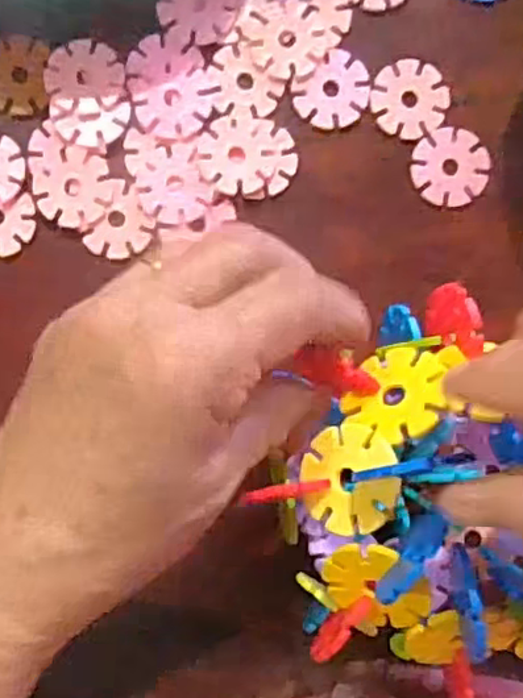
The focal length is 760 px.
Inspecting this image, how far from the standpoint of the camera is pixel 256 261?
211mm

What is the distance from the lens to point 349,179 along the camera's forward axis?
1.087 feet

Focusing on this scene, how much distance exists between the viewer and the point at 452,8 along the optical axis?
34.1cm

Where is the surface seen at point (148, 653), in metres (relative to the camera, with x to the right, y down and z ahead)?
(-0.054, 0.146, 0.348)

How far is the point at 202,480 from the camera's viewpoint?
0.635 ft

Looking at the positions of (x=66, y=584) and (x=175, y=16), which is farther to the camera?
(x=175, y=16)

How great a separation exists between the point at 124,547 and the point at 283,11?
242 millimetres

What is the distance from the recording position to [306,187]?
0.328 metres

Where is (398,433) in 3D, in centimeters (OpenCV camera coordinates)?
(3.8, 2.5, 21.8)

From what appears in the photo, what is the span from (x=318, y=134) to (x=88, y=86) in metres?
0.096

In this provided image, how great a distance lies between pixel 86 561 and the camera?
18.2 cm

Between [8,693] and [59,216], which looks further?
[59,216]

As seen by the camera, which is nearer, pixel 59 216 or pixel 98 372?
pixel 98 372

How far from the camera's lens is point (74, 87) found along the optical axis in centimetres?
31.9

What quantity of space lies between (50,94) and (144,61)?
41 millimetres

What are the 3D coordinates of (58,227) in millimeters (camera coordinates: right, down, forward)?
(-84, -49, 316)

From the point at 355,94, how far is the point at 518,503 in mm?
214

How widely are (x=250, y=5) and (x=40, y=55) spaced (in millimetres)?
89

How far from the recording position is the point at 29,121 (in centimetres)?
31.8

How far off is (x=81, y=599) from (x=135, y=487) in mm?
33

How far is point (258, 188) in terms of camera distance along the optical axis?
0.324 metres
